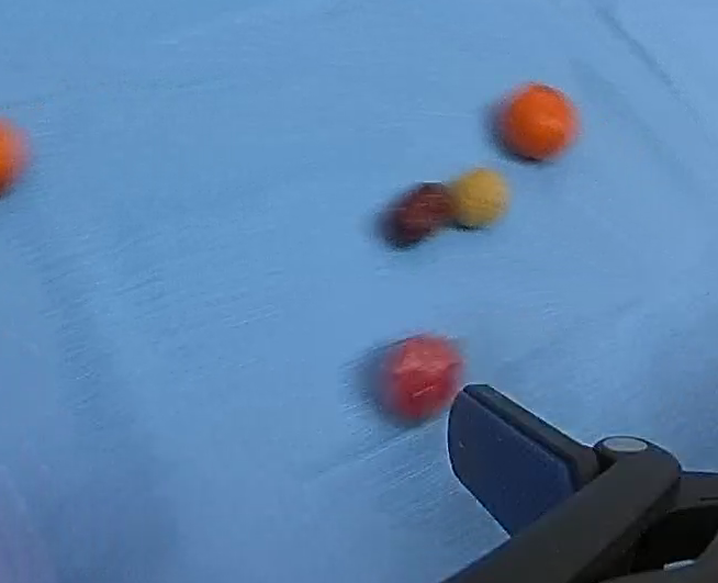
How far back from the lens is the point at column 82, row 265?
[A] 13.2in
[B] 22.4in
[A]
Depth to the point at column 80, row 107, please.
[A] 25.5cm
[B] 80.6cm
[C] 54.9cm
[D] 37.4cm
[D]
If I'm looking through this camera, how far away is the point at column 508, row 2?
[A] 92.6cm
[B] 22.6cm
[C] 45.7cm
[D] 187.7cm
[C]
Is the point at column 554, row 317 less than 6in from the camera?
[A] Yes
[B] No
[B]
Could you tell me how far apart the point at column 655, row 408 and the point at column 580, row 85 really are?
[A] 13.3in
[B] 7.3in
[B]
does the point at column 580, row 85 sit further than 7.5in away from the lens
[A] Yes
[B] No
[A]
